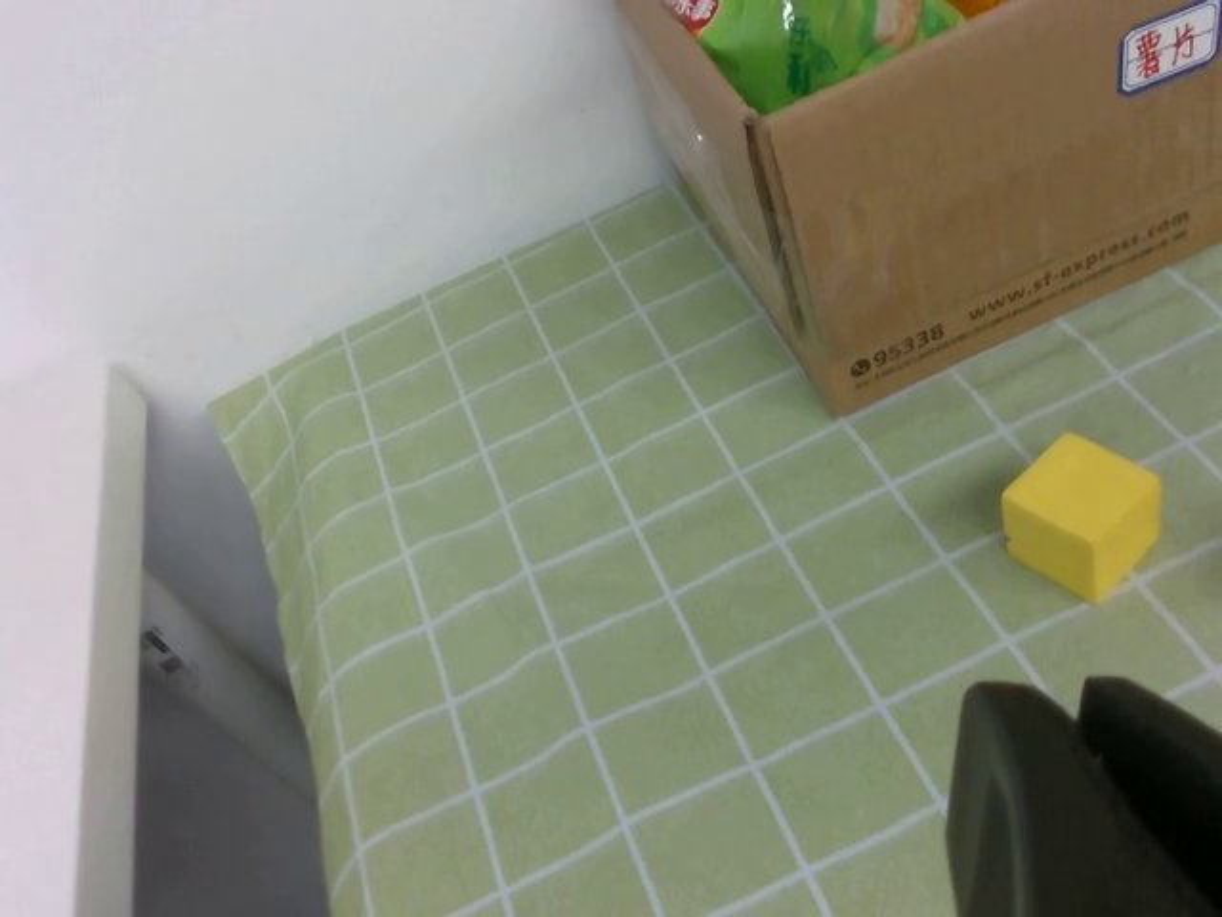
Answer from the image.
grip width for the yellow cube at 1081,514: 2.1 inches
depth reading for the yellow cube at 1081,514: 15.1 inches
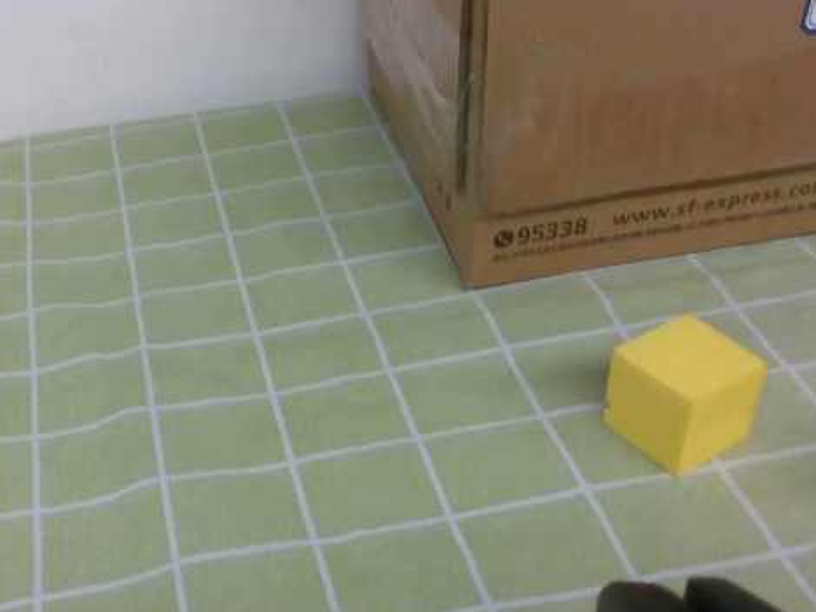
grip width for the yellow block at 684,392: 2.3 inches
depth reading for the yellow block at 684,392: 14.1 inches
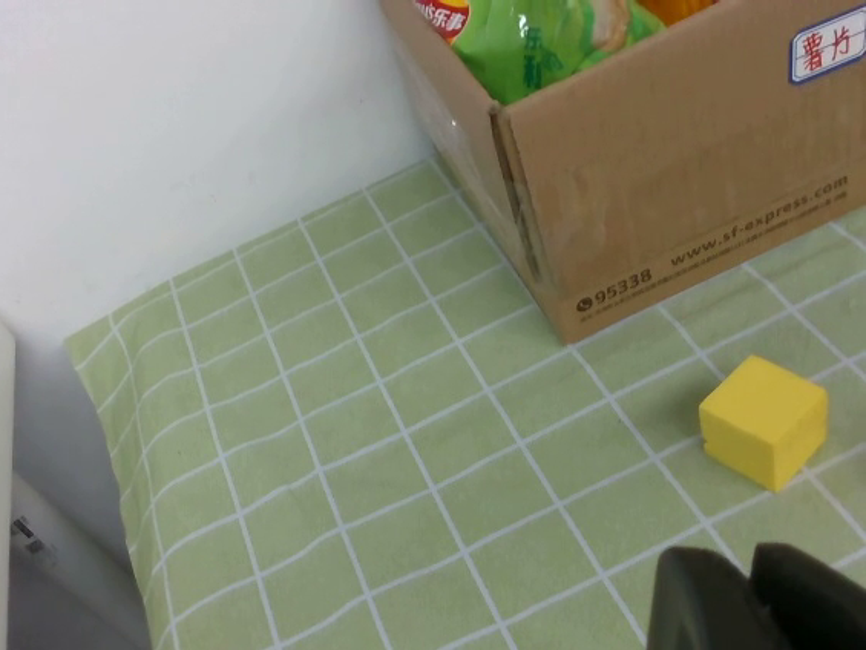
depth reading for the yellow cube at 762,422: 15.1 inches
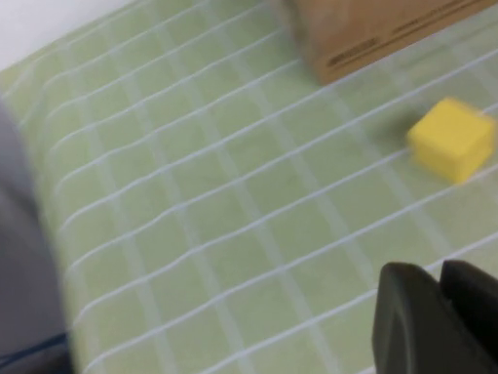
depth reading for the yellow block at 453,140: 14.6 inches
